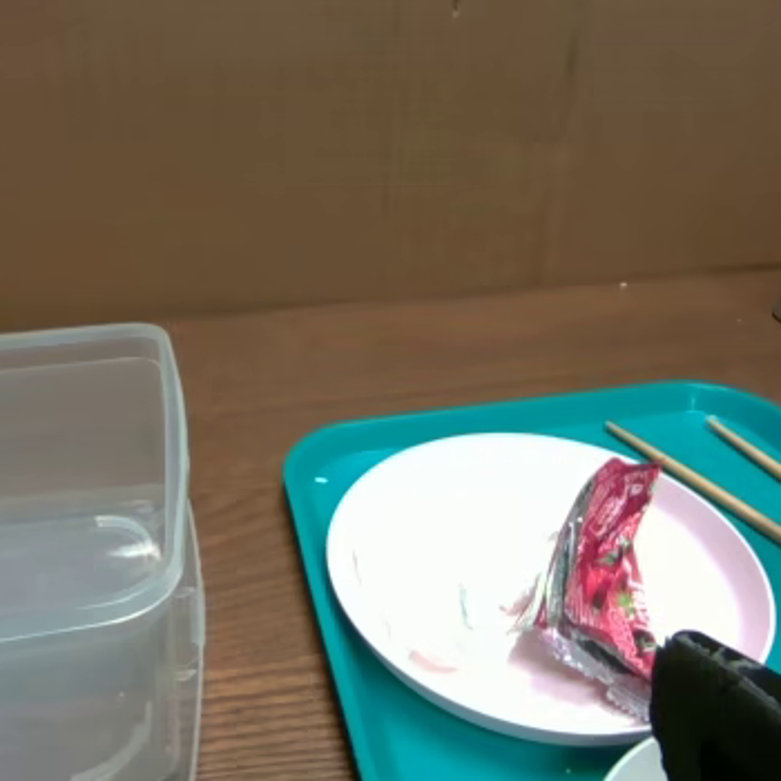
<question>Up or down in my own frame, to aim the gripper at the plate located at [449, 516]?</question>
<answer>down</answer>
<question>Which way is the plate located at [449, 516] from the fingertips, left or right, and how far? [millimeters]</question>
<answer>right 70 mm</answer>
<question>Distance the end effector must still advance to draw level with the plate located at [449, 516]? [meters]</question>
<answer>0.230 m</answer>
